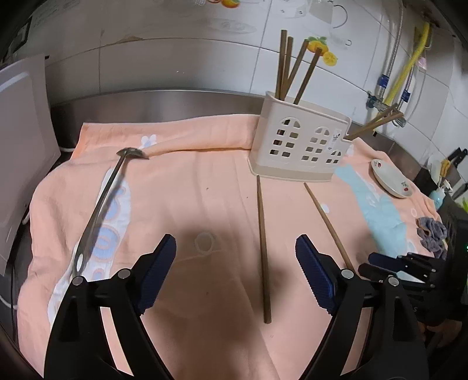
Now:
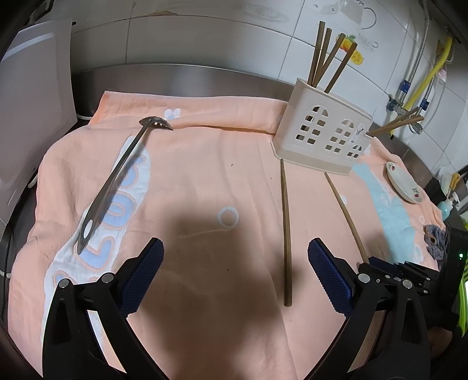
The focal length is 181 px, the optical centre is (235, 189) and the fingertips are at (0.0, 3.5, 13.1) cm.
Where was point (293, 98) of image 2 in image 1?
[264, 112]
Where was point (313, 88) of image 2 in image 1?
[282, 101]
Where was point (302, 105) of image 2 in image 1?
[272, 120]
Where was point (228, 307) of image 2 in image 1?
[209, 327]
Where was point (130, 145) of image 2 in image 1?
[110, 178]
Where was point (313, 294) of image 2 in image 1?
[293, 308]
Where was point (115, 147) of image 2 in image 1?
[96, 181]
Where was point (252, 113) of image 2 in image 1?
[226, 131]
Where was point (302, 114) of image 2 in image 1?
[273, 128]
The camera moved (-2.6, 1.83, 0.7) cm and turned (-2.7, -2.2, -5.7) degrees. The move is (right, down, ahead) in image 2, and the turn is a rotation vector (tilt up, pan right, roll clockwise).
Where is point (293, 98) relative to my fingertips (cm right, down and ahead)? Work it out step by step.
Match in image 1: (264, 112)
Lens distortion: too large to triangulate
Depth by eye: about 26.0 cm
Right of the camera: about 9.6 cm
Down from the camera: about -15.0 cm
Offset = (right, down, depth) - fingertips = (9.6, -15.0, 26.0) - (0.0, 3.5, 13.1) = (9.6, -18.5, 12.9) cm
Between the fingers? no
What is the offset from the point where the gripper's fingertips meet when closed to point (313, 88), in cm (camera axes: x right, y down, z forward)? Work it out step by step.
Match in image 1: (282, 101)
Lens distortion: too large to triangulate
Depth by eye: about 21.5 cm
Right of the camera: about 11.4 cm
Down from the camera: about -14.6 cm
Offset = (right, down, depth) - fingertips = (11.4, -14.6, 21.5) - (0.0, 3.5, 13.1) = (11.4, -18.1, 8.4) cm
Between the fingers? no
